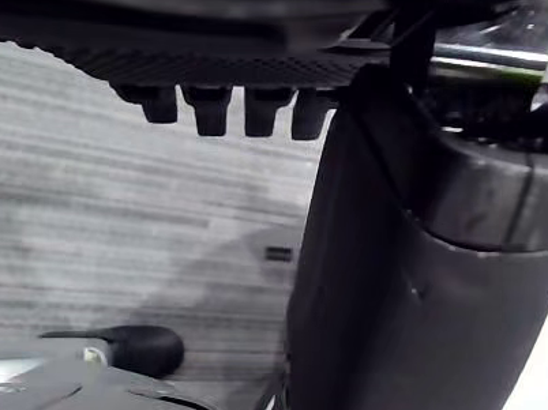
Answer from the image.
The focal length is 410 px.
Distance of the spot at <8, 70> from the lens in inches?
23.5 inches
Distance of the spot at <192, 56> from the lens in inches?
2.9 inches
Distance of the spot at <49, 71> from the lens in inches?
24.4 inches
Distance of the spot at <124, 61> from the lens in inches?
2.9 inches
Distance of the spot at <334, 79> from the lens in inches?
3.2 inches
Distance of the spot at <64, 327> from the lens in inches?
22.6 inches
